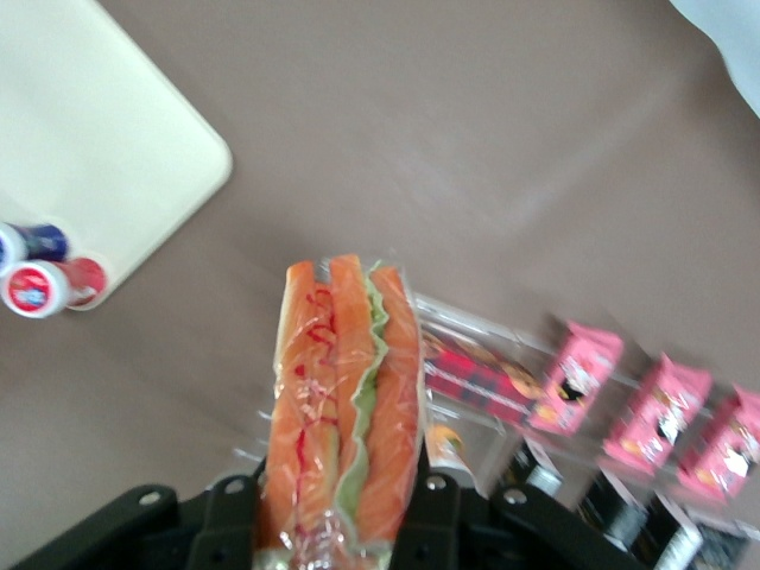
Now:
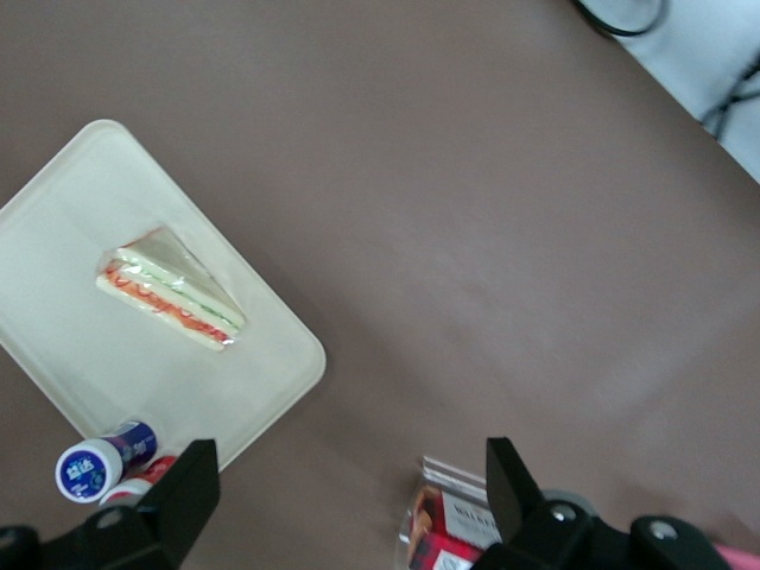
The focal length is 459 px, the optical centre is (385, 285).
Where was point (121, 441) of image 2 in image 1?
[27, 231]
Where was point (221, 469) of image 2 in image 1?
[134, 269]
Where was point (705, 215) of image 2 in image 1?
[607, 20]
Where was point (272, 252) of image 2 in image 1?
[175, 51]
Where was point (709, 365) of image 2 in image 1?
[599, 172]
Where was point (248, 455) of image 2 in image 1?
[159, 257]
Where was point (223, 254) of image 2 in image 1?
[124, 52]
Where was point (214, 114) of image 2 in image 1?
out of view
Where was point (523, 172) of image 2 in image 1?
out of view
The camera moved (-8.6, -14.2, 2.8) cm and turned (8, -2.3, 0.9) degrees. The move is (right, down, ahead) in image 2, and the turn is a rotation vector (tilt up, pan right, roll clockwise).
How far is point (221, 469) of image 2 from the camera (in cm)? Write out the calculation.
Same point in image 1: (134, 269)
Lens distortion: small
Corrected for the turn = (134, 269) rotated by (-8, 2.3, -0.9) degrees = (156, 337)
Disparity in y = 337 - 469 = -132 px
Pixels from centre = 337 - 285 = 52 px
Depth = (focal length × move down - pixels from centre × move ahead) / disparity = (459 × (-14.2) - 52 × 2.8) / (-132) = (-6517.8 - 145.6) / (-132) = -6663.4 / (-132) = 50.5 cm
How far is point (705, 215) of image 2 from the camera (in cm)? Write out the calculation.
Same point in image 1: (607, 20)
Lens distortion: small
Corrected for the turn = (607, 20) rotated by (-8, 2.3, -0.9) degrees = (611, 92)
Disparity in y = 92 - 215 = -123 px
Pixels from centre = 92 - 285 = -193 px
Depth = (focal length × move down - pixels from centre × move ahead) / disparity = (459 × (-14.2) - (-193) × 2.8) / (-123) = (-6517.8 - (-540.4)) / (-123) = -5977.4 / (-123) = 48.6 cm
